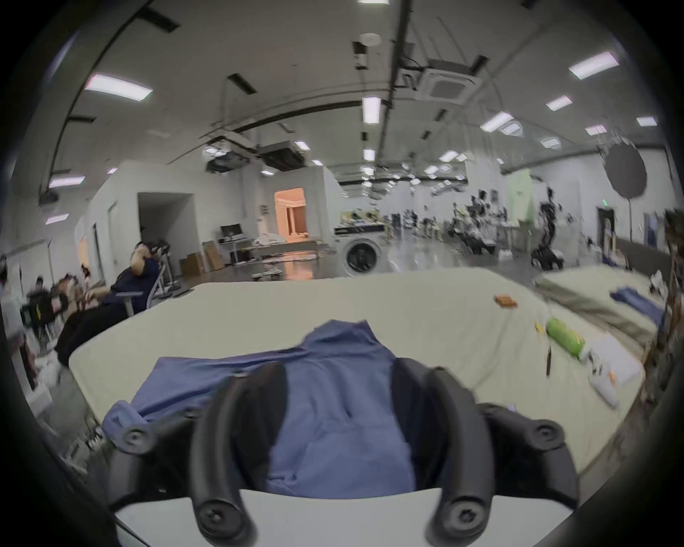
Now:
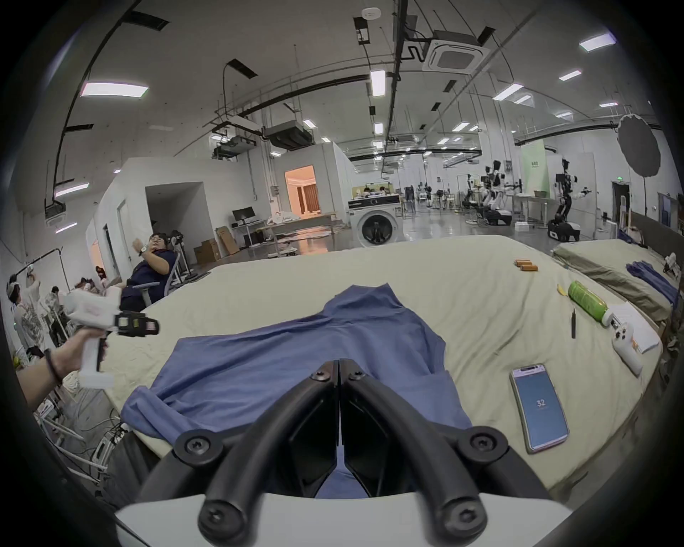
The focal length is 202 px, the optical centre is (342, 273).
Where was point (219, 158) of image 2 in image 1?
[212, 172]
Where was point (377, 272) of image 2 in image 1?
[357, 307]
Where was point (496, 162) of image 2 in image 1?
[482, 192]
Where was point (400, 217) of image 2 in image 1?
[385, 245]
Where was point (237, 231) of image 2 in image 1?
[224, 247]
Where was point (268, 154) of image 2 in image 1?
[260, 172]
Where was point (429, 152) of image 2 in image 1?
[417, 180]
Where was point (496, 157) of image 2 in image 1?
[482, 187]
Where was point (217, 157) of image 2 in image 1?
[210, 171]
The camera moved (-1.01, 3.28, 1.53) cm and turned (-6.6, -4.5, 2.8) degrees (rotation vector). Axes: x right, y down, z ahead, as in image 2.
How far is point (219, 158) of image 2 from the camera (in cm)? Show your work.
In image 1: (212, 172)
Lens distortion: too large to triangulate
Depth ~ 527.7 cm
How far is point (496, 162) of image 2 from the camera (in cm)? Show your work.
In image 1: (482, 192)
Lens distortion: too large to triangulate
Depth ~ 335.6 cm
